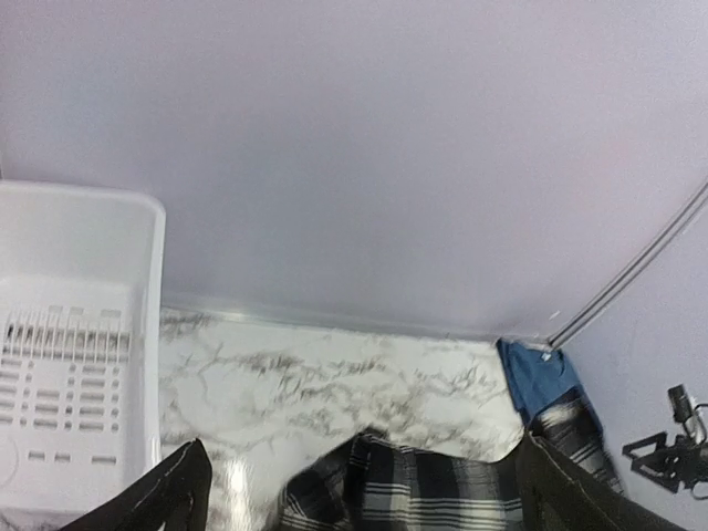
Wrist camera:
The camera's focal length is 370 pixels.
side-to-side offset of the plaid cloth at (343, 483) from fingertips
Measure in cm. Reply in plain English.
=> The side-to-side move that centers the gripper on the plaid cloth at (343, 483) is 2 cm to the left.
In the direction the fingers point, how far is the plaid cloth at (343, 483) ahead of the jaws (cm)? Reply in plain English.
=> The approach-axis offset between the TCP and the plaid cloth at (343, 483) is 19 cm.
